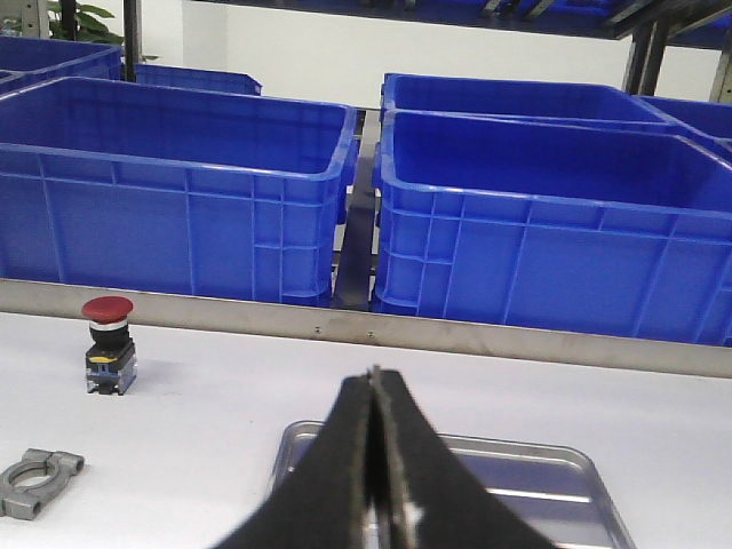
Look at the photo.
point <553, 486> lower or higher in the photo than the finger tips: lower
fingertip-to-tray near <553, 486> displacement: right: 13.1 cm, then down: 22.3 cm, then forward: 22.7 cm
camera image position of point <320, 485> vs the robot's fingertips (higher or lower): lower
